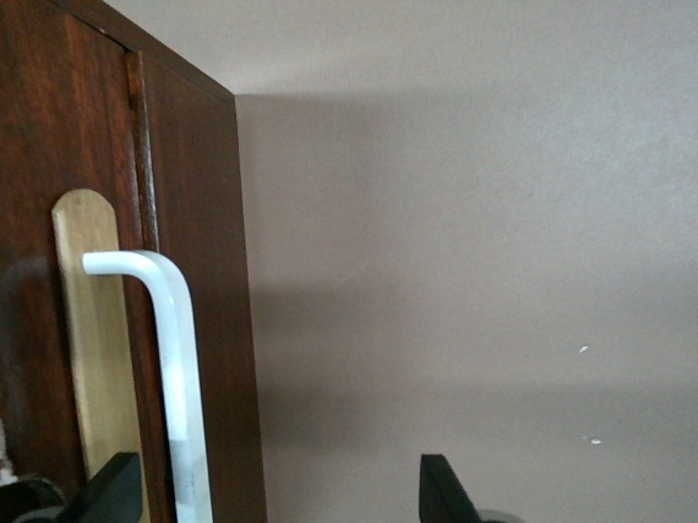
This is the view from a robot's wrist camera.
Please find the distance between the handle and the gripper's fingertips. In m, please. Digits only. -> 0.083
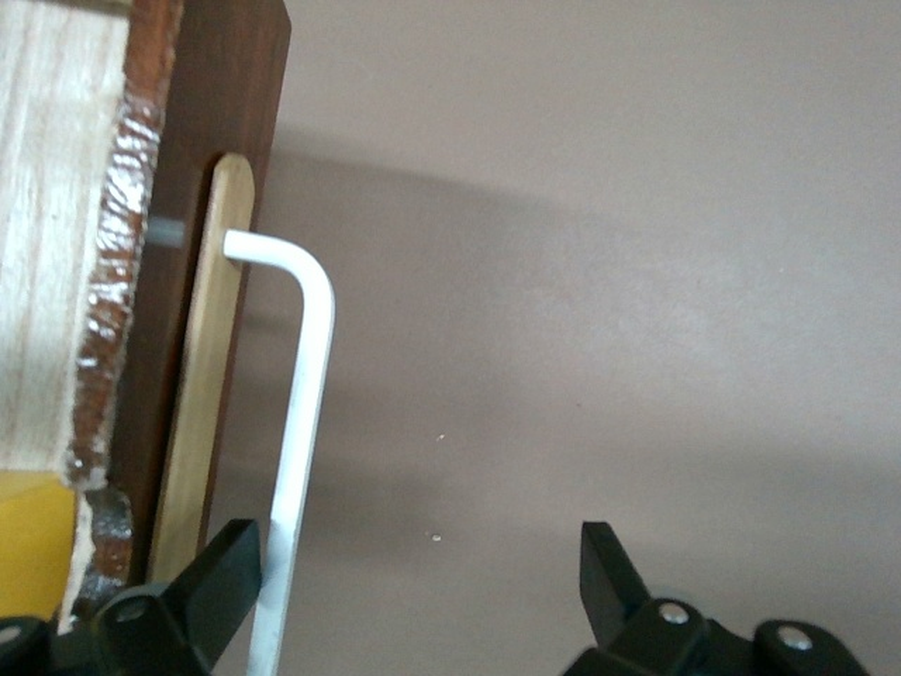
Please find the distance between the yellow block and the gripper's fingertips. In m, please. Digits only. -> 0.118
